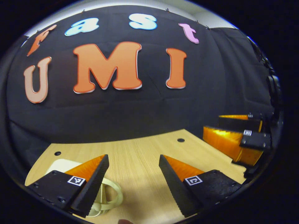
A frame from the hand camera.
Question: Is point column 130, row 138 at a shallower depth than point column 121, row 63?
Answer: no

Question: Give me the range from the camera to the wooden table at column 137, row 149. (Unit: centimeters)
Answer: 62.6

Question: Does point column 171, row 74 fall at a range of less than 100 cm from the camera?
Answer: yes

